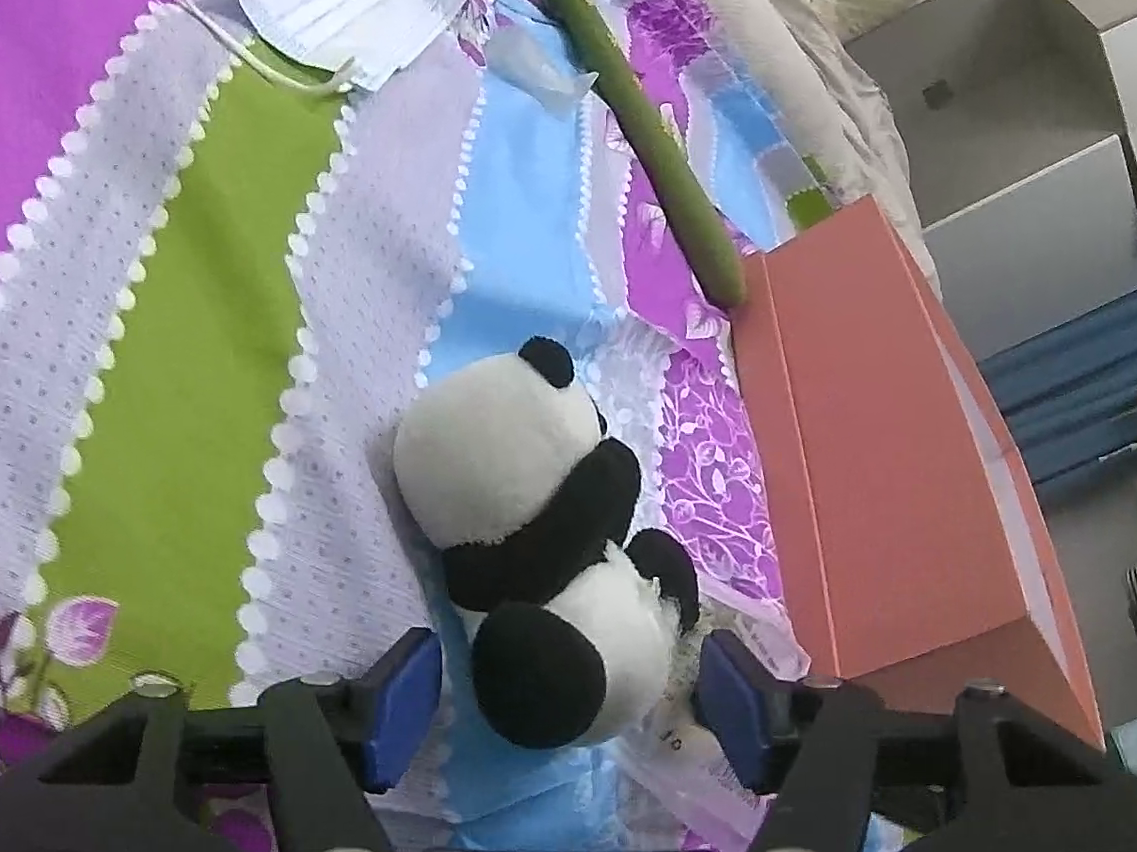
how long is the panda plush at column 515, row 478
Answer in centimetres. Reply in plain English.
It's 8.6 cm long.
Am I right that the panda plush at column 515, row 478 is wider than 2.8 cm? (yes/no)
Yes.
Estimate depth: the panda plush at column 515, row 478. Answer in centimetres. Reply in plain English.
Roughly 15.9 cm from the viewpoint.
